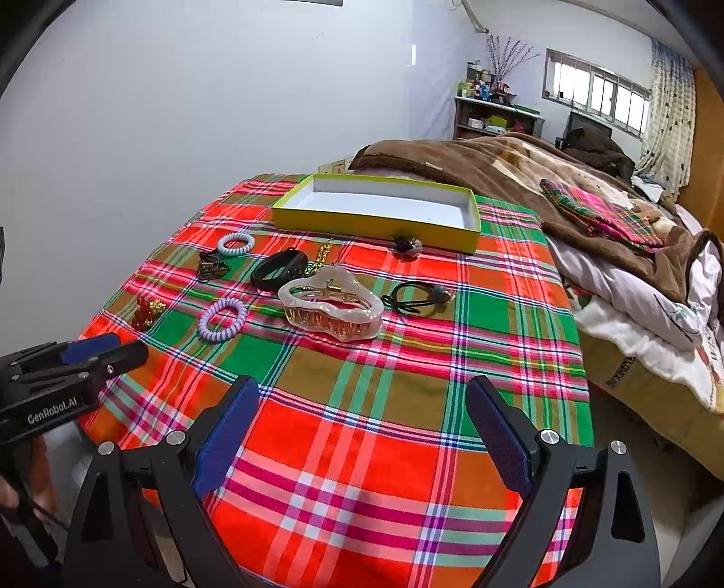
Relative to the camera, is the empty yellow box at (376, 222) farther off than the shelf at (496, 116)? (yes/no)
no
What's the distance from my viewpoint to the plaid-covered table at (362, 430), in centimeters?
~17.6 centimeters
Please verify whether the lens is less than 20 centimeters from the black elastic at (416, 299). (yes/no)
no
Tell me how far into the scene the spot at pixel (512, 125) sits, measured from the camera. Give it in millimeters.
~1706 millimeters
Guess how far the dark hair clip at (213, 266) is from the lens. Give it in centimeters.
~29.9 centimeters
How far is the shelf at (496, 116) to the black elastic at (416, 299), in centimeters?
~242.1 centimeters
